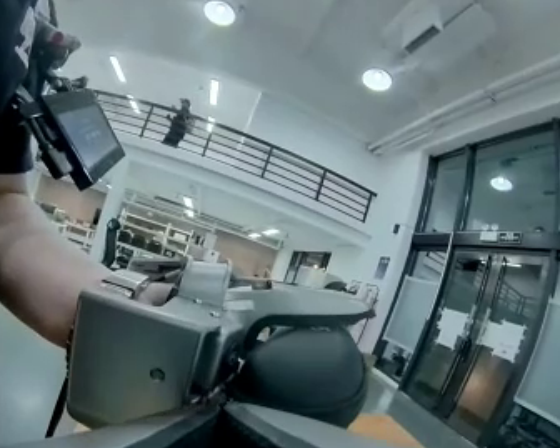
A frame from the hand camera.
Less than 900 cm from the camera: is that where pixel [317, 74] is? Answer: Yes
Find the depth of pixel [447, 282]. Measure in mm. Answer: 3680 mm
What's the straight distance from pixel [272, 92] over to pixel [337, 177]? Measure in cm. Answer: 212.4 cm
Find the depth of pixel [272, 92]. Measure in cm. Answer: 503.8 cm
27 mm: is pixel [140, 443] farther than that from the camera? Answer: Yes
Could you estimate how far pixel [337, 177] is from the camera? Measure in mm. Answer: 5254 mm
